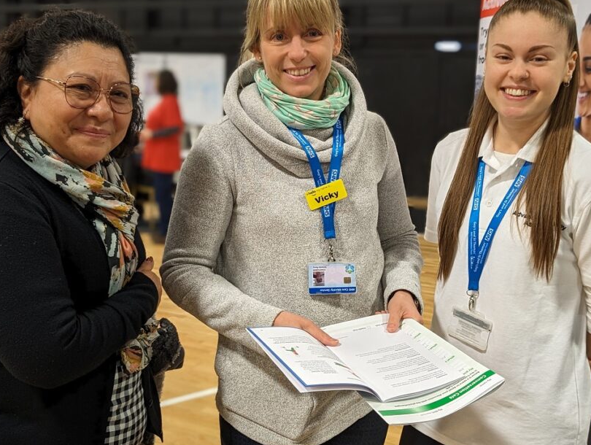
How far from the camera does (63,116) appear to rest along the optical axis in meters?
1.22

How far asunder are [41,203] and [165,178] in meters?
6.05

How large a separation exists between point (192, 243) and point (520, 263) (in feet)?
2.55

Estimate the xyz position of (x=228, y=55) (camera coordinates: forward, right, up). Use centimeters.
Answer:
(917, -97, 242)

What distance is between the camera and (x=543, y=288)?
1498mm

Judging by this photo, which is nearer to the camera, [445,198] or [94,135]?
[94,135]

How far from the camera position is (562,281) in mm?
1500

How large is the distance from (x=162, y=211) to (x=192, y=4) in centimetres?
375

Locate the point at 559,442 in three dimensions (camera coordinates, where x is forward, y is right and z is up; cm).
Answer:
(153, 63, -53)

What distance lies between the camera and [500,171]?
1.57 metres

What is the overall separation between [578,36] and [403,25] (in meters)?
6.01

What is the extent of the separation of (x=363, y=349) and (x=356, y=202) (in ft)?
1.14

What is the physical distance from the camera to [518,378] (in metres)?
1.54

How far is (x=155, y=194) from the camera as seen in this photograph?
721 cm

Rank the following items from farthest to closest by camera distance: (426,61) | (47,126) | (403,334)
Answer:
(426,61) > (403,334) > (47,126)

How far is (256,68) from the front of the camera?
1574 mm

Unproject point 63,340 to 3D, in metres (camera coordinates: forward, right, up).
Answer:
(1.14, -0.41, -0.21)

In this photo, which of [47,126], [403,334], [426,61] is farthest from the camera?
[426,61]

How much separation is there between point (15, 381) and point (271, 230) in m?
0.60

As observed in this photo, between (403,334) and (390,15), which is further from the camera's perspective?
(390,15)

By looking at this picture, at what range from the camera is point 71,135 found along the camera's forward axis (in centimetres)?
125

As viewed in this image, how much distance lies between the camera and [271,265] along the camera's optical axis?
148cm
